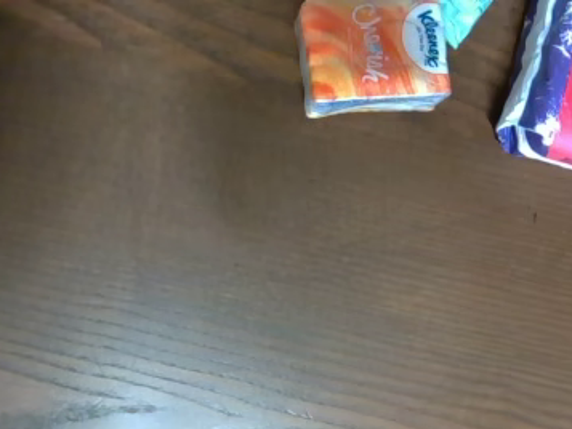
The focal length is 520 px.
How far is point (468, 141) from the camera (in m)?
0.297
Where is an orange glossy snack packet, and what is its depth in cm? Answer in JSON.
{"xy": [372, 42], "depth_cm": 25.6}
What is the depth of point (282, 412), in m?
0.298
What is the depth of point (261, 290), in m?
0.290
